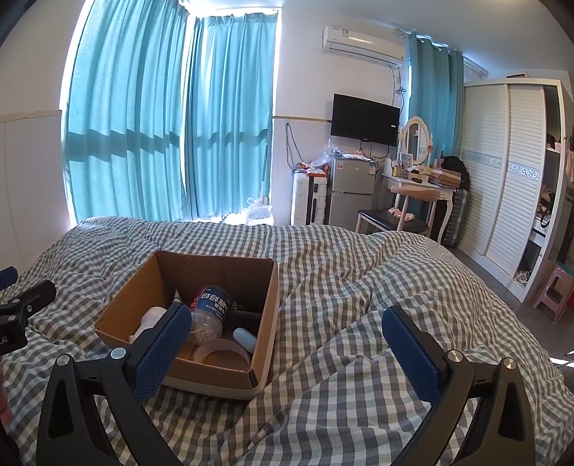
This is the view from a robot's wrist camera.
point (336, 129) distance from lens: 205 centimetres
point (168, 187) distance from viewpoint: 179 centimetres
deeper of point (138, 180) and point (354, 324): point (138, 180)
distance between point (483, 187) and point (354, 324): 262 centimetres
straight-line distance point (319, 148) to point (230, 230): 181 centimetres
